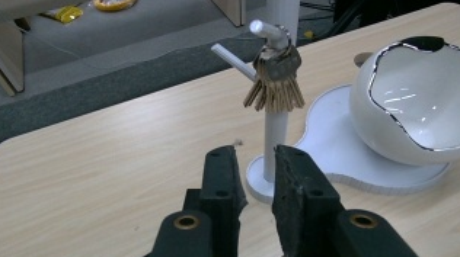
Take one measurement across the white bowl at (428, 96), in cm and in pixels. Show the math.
Actual size ~ 13.4 cm
Opposite edges: (399, 161), (452, 45)
Size in pixels = sqrt((452 - 399)**2 + (161 - 45)**2) = 128 px
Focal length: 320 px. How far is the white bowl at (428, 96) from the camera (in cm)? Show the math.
Depth = focal length * actual size / size in pixels = 320 * 13.4 / 128 = 33.5 cm
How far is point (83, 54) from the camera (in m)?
1.75
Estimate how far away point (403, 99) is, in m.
0.36
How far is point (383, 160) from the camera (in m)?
0.35
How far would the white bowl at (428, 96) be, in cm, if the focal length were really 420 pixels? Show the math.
Depth = focal length * actual size / size in pixels = 420 * 13.4 / 128 = 44.0 cm
